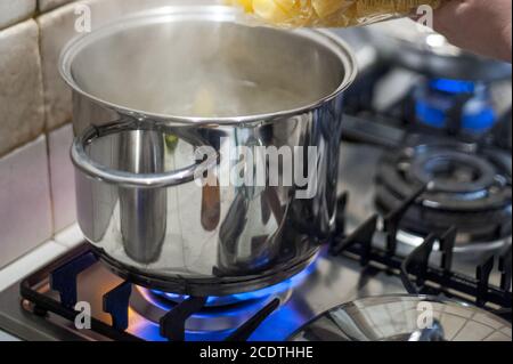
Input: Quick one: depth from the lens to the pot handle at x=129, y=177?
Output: Roughly 94.2 centimetres.
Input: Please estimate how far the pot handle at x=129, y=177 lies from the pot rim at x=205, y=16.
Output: About 23.5 centimetres.
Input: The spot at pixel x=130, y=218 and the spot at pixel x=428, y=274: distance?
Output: Somewhere around 28.2 centimetres.
